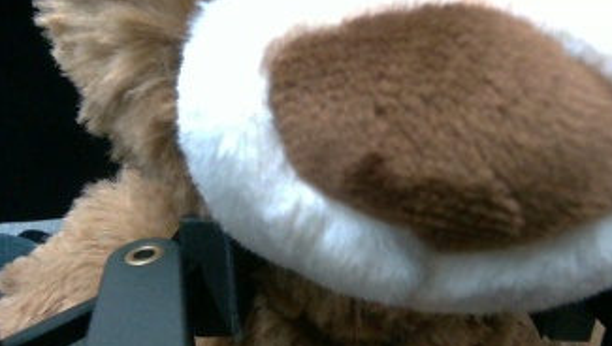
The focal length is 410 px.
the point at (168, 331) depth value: 60 millimetres
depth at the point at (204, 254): 81 millimetres
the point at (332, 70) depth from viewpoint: 53 millimetres
